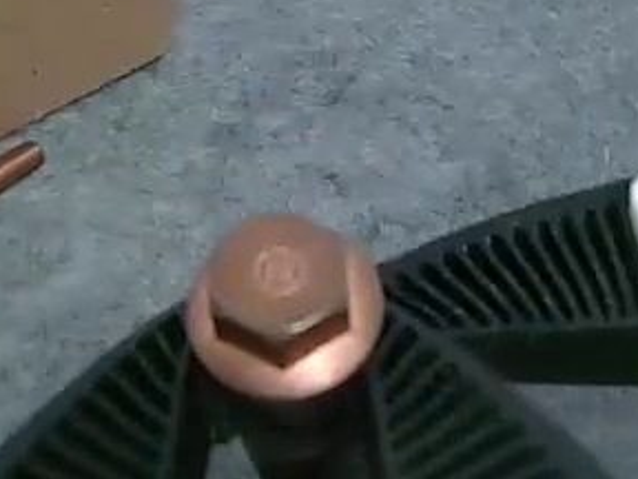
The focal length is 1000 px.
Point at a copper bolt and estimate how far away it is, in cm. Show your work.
Location: (286, 296)
Edge pixels: (205, 268), (367, 356)
Size in the image = √((367 − 205)² + (356 − 268)²) = 184 px
Physical size ≈ 2.0 cm
Distance from the camera = focal length × physical size ÷ size in the image = 1000 × 2.0 ÷ 184 = 10.9 cm
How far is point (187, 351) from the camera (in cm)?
11.2
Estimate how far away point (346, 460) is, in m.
0.13
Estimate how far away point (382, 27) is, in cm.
46.1
